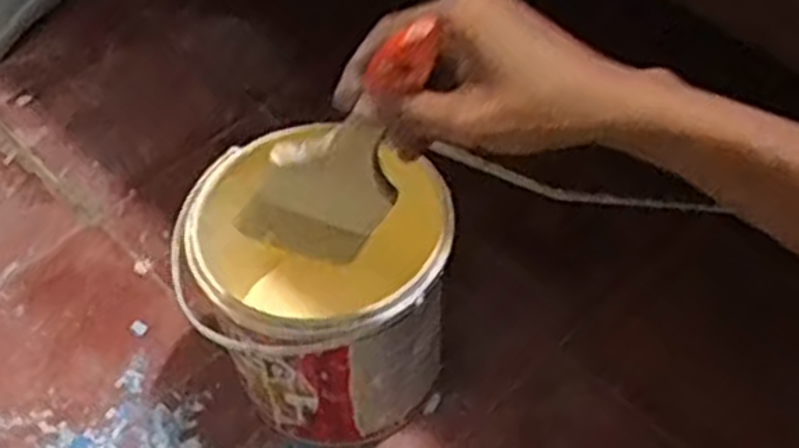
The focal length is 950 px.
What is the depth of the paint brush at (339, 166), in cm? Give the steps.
Opposite edges: (421, 17), (302, 256)
Actual size across the view ≈ 14.1 cm
Apparent size = √((421 - 302)² + (256 - 17)²) = 267 px
Distance from the camera = focal length · actual size / apparent size = 950 · 14.1 / 267 = 50.2 cm
